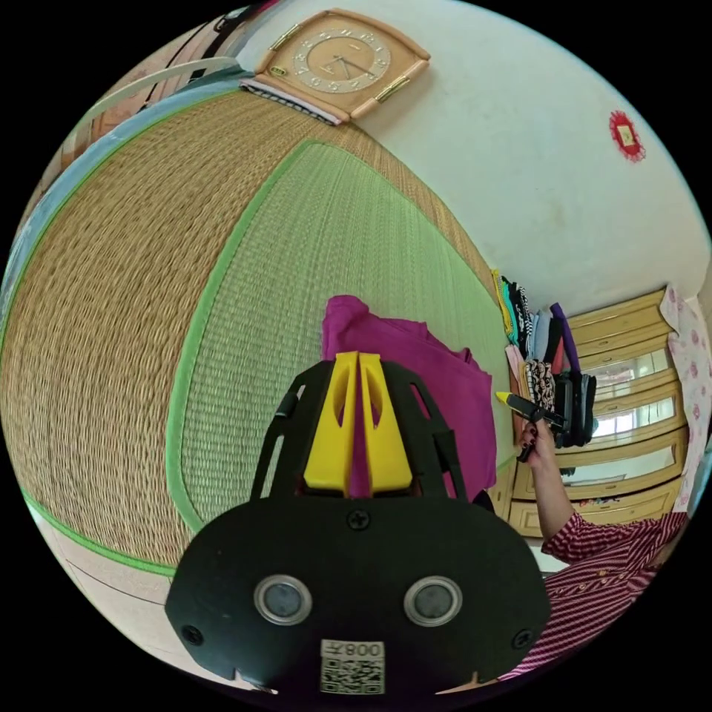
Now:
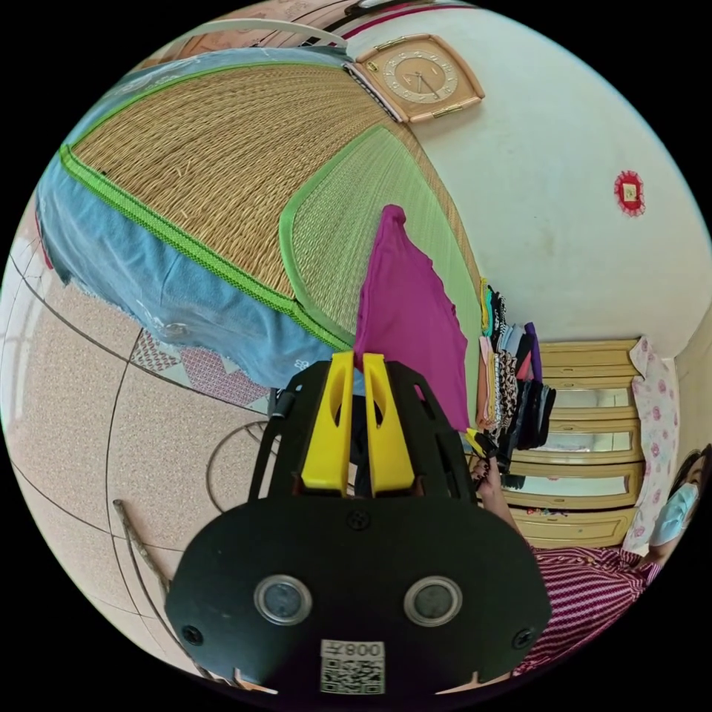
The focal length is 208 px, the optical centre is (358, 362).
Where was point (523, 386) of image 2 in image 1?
[561, 378]
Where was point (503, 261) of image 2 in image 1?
[512, 247]
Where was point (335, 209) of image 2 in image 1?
[235, 403]
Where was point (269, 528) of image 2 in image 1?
on the gripper
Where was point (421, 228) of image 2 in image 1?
[404, 276]
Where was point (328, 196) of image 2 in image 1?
[215, 387]
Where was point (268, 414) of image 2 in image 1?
hidden
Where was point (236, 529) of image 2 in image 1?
on the gripper
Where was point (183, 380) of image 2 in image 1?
hidden
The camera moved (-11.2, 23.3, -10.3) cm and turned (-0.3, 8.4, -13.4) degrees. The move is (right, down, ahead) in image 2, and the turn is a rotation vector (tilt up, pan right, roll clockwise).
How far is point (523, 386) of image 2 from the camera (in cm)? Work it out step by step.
In image 1: (561, 378)
Lens distortion: too large to triangulate
Estimated depth ≈ 126.0 cm
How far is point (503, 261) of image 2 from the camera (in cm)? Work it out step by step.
In image 1: (512, 247)
Lens distortion: too large to triangulate
Estimated depth ≈ 113.6 cm
